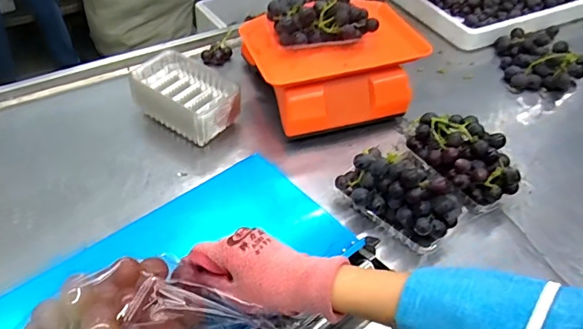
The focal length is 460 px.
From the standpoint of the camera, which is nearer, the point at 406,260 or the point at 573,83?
the point at 406,260

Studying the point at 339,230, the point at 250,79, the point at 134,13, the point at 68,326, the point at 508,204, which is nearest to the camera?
the point at 68,326

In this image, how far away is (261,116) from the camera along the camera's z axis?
3.059 feet

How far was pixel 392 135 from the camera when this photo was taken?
874 millimetres

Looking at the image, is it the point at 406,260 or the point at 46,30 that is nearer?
the point at 406,260

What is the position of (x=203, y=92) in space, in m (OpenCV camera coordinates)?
(-0.168, -0.136, 0.853)

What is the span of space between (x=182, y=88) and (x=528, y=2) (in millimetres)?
928

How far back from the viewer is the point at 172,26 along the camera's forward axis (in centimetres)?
247.8

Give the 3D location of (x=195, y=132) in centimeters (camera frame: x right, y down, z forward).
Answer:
(-16.7, -5.6, 78.1)

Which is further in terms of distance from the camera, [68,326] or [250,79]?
[250,79]

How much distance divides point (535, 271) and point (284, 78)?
0.475m

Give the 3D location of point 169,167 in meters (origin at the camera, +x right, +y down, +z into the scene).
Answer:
(-0.214, 0.006, 0.776)

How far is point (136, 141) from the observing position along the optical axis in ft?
2.649

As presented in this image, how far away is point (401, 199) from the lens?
688 millimetres

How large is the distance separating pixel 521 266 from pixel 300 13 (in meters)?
0.525

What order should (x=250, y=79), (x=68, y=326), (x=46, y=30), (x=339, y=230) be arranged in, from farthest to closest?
(x=46, y=30) → (x=250, y=79) → (x=339, y=230) → (x=68, y=326)

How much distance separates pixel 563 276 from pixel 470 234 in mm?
125

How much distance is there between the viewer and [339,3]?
86.1 cm

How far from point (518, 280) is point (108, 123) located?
2.359 feet

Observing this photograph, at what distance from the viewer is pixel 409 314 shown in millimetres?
331

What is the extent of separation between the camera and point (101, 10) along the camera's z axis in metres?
2.274

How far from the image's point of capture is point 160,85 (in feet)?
2.793

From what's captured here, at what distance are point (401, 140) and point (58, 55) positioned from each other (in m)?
1.904
